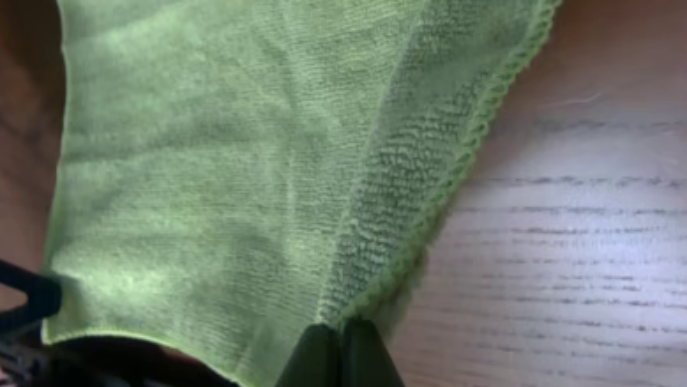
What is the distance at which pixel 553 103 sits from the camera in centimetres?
18.4

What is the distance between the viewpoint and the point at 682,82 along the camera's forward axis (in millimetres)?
161

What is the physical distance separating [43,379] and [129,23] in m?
0.336

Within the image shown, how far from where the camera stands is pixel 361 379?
7.7cm

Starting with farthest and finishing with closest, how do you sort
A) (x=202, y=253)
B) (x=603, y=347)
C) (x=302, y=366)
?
1. (x=202, y=253)
2. (x=603, y=347)
3. (x=302, y=366)

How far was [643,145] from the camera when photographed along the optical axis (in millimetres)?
174

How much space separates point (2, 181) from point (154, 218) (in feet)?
0.877

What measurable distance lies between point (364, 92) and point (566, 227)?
3.28 inches

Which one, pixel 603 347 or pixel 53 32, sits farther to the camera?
pixel 53 32

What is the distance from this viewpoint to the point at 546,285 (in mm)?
213

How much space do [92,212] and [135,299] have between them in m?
0.054

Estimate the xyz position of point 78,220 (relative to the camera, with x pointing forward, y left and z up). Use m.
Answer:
(0.312, 0.145, -0.014)

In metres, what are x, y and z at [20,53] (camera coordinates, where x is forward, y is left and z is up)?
(0.370, 0.215, 0.093)

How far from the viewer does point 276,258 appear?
0.784 feet

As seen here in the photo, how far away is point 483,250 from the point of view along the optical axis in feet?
0.731

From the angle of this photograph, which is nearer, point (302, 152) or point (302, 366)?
point (302, 366)

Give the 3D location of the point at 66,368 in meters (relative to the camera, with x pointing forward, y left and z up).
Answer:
(0.468, 0.225, -0.141)

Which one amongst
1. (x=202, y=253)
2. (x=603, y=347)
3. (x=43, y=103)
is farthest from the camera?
(x=43, y=103)

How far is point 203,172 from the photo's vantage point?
0.256 meters

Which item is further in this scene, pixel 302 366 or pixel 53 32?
pixel 53 32

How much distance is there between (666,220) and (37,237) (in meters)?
0.456

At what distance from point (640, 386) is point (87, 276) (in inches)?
10.29

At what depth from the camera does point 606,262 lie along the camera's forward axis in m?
0.196
